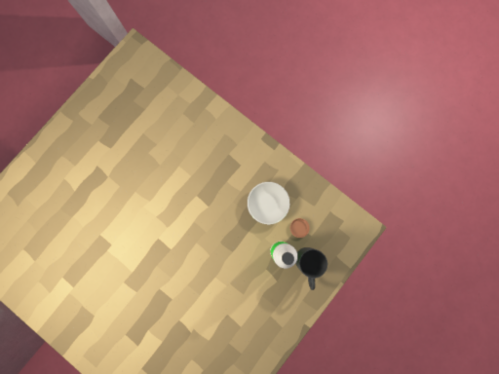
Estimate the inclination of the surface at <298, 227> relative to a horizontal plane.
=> about 1°
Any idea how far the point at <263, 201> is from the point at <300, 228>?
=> about 13.9 cm
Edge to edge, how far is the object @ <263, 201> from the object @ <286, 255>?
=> about 5.5 cm
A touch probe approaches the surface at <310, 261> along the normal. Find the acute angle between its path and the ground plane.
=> about 90°
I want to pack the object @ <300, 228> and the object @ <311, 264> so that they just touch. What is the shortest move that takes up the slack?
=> about 3.0 cm
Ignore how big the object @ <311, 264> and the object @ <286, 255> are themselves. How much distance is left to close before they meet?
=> about 1.4 cm
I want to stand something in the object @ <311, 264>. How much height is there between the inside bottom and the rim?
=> about 9.0 cm
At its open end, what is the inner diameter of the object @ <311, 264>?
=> about 7.4 cm
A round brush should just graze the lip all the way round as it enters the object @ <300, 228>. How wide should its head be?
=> about 5.5 cm
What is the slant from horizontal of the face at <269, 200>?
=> about 0°
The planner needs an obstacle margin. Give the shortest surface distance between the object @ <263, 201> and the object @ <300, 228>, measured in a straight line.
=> about 3.4 cm
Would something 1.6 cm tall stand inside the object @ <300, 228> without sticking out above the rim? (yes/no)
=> no
